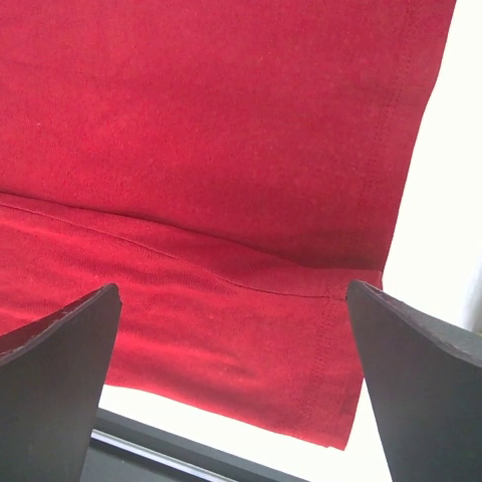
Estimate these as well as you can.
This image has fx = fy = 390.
**How far across, left or right, is the red cloth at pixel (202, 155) from the jaws?**
19 millimetres to the left

**Forward gap along the approach axis between gripper tips and the red cloth?**
123 millimetres

